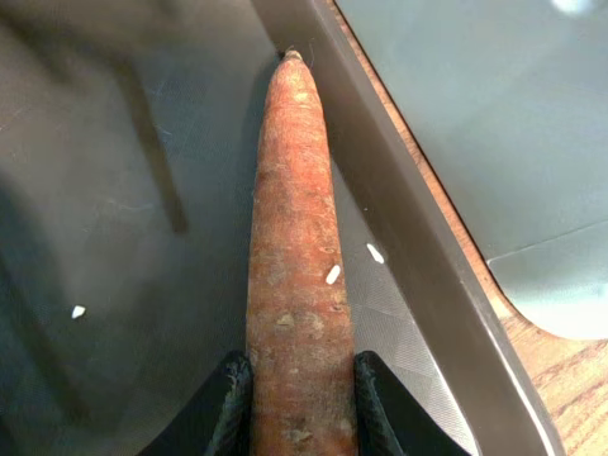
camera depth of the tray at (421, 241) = 0.111 m
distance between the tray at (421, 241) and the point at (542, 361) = 0.056 m
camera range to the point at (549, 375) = 0.123 m
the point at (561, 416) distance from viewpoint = 0.121 m
